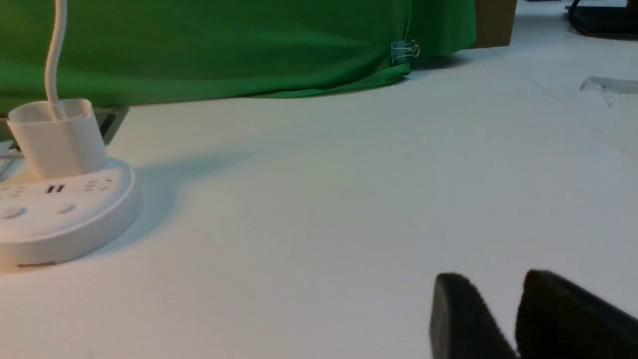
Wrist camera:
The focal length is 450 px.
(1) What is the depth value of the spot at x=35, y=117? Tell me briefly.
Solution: Depth: 0.417 metres.
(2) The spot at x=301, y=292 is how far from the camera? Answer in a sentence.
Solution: The depth is 0.321 metres.
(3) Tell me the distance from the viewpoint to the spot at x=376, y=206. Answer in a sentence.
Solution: It's about 0.405 metres away.
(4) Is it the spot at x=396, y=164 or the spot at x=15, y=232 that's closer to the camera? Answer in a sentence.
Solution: That's the spot at x=15, y=232.
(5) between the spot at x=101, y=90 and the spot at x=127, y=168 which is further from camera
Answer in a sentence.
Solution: That would be the spot at x=101, y=90.
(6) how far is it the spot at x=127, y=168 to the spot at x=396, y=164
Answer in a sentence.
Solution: I get 0.263 metres.
